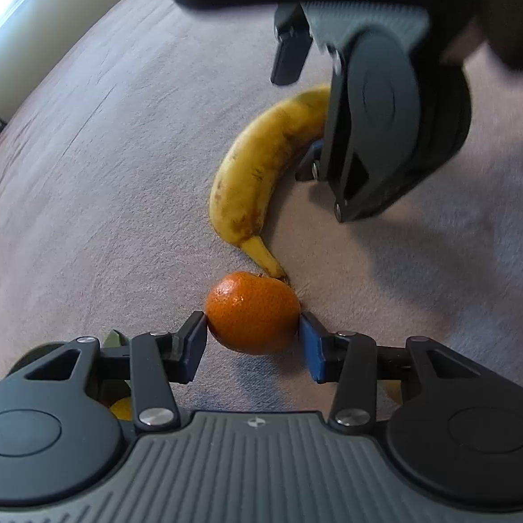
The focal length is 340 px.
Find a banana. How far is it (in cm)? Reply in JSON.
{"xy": [247, 175], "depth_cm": 20.3}
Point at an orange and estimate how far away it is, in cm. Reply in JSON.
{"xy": [252, 314], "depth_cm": 14.0}
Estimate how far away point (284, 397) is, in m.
0.164
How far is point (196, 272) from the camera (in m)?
0.226
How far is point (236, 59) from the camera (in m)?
0.318
